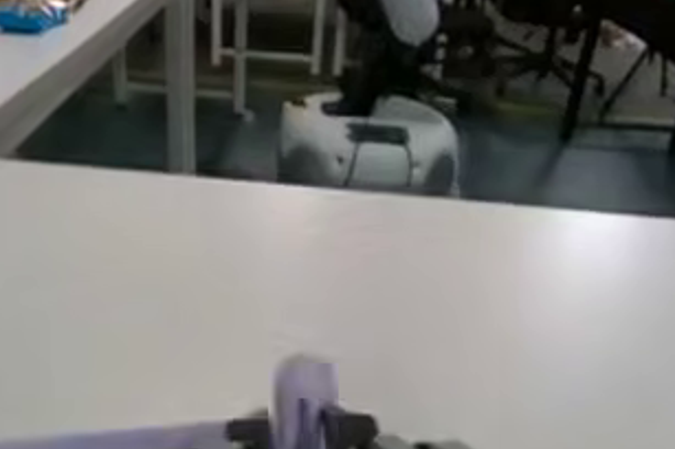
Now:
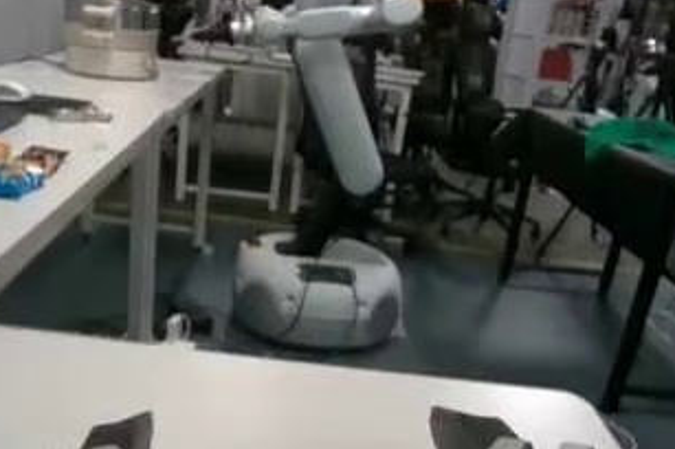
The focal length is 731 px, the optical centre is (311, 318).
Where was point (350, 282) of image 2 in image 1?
[404, 142]
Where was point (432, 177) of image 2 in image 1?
[487, 29]
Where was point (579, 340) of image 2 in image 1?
[648, 200]
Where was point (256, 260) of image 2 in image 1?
[301, 122]
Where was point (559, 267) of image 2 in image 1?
[627, 124]
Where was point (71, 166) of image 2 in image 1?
[97, 1]
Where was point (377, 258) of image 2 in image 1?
[431, 116]
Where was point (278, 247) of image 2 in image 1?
[324, 107]
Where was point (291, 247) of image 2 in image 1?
[338, 107]
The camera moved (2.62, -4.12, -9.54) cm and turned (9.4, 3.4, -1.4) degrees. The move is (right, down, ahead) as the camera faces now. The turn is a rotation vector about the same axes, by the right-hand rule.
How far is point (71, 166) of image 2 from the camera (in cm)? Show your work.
Match in image 1: (97, 1)
Lens distortion: small
Without the rotation = (97, 1) rotated by (-9.4, -3.4, 1.4) degrees = (69, 125)
Disparity in y = 125 − 166 = -41 px
Pixels from centre = 125 − 318 = -193 px
Depth = (focal length × move down − pixels from centre × move ahead) ÷ disparity = (731 × (-4.12) − (-193) × (-9.54)) ÷ (-41) = (-3011.72 − 1841.22) ÷ (-41) = -4852.94 ÷ (-41) = 118.4 cm
